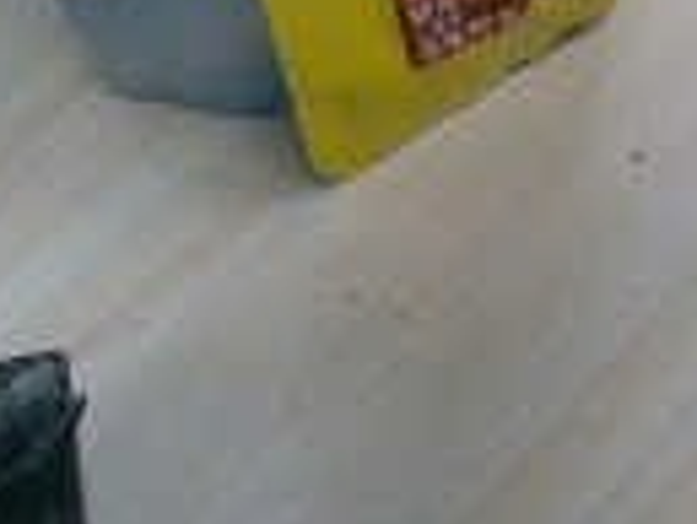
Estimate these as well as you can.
Of point column 634, row 521 and point column 553, row 137, the one in front from the camera's view is point column 634, row 521.
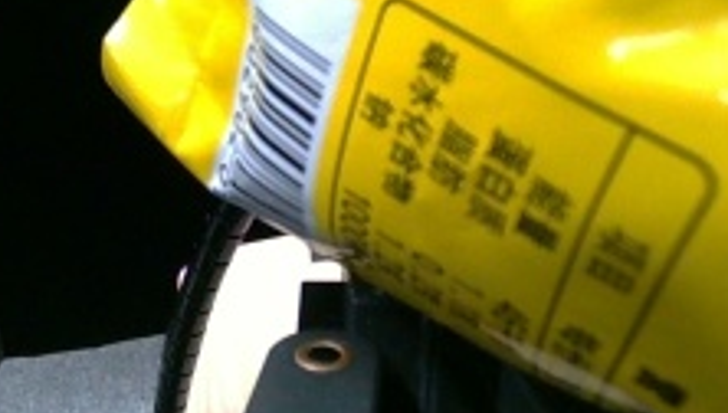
Of point column 382, row 44 and point column 211, row 322, the one in front from the camera's view is point column 382, row 44.
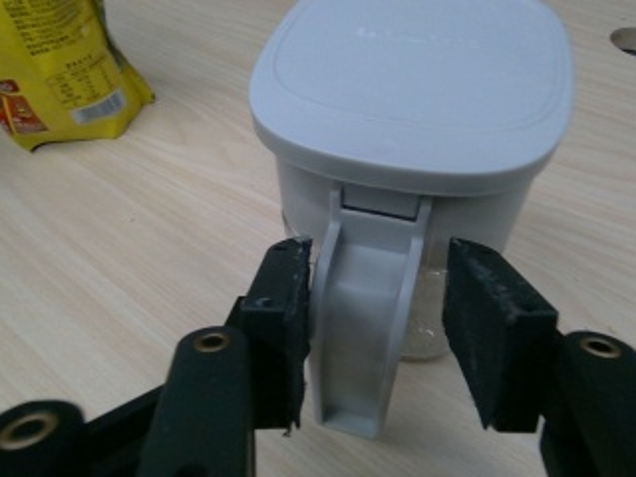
Of point column 82, row 116 and point column 30, row 350, the one in front from the camera's view is point column 30, row 350.
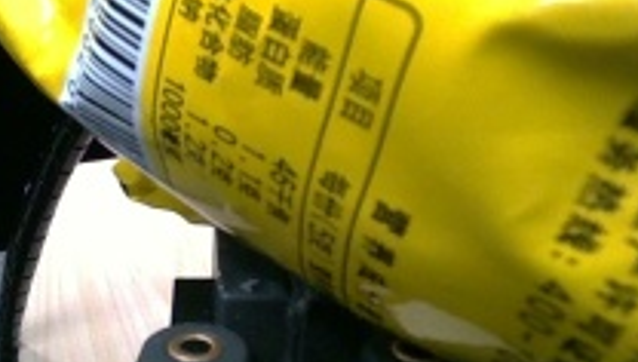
Of point column 26, row 326 and point column 207, row 332, the one in front from the camera's view is point column 207, row 332.
